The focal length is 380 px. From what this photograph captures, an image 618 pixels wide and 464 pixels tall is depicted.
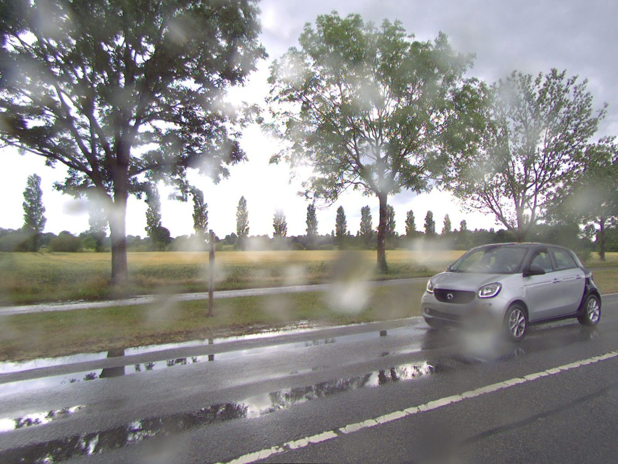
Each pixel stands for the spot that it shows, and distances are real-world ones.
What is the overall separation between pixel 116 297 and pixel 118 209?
12.8 ft

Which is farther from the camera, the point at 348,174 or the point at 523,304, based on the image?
the point at 348,174

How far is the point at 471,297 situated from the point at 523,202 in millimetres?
23374

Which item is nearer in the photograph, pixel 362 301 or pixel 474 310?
pixel 474 310

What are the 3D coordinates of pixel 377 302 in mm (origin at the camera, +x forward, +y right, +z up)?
(10035, 1788, -1772)

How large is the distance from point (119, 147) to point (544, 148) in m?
25.0

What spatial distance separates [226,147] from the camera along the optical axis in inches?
587

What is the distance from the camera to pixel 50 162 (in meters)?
16.9

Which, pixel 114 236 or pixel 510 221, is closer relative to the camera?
pixel 114 236

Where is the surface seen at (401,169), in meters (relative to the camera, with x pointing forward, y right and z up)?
(14.93, 3.58, 2.33)

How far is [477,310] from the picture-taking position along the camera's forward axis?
674cm

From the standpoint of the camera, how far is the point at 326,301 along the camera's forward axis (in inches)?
408

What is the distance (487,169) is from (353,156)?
39.2ft

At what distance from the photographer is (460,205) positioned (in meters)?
32.0

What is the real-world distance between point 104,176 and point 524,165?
1212 inches

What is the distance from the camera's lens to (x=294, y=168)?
773 inches

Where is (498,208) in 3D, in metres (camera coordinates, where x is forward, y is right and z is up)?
(30.32, 14.70, 1.72)

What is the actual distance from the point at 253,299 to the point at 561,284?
271 inches

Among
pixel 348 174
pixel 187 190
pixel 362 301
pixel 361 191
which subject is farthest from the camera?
pixel 361 191

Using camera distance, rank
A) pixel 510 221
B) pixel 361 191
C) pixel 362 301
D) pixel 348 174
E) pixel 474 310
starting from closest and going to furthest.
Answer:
pixel 474 310 < pixel 362 301 < pixel 348 174 < pixel 361 191 < pixel 510 221

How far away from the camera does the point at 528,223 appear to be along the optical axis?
3028 cm

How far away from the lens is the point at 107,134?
13.8 metres

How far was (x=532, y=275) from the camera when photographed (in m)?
6.55
